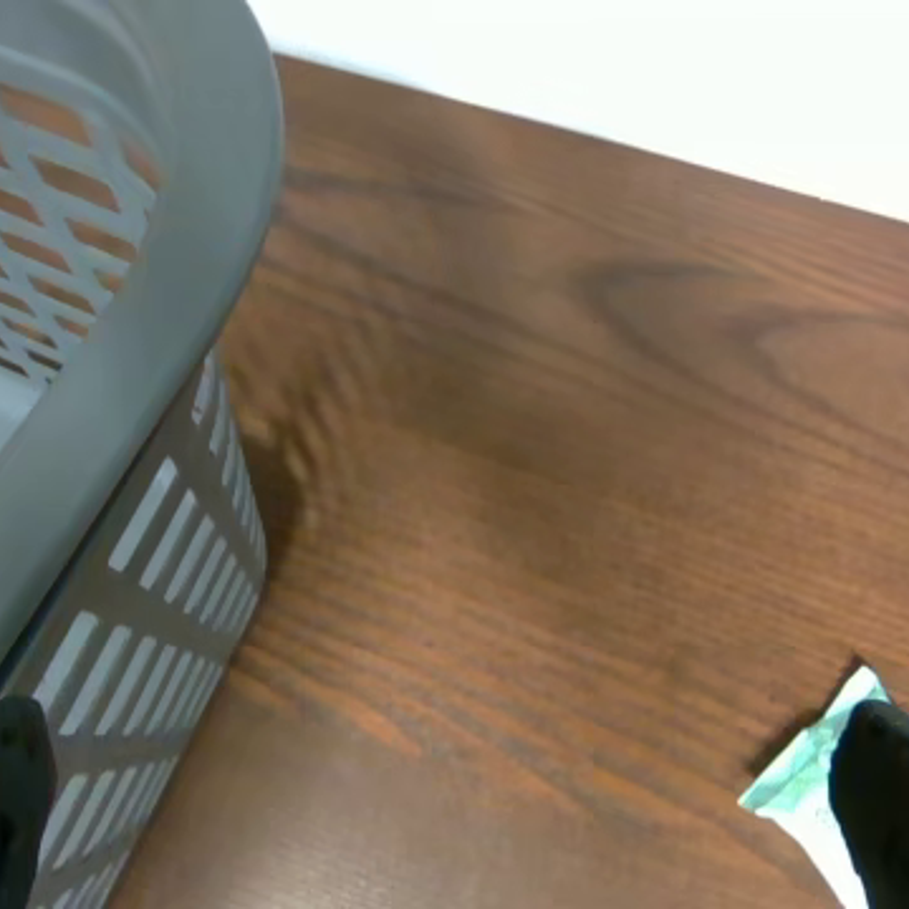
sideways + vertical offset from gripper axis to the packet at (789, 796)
Right: 14.6 cm; down: 20.3 cm.
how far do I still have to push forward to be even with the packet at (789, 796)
Around 17.1 cm.
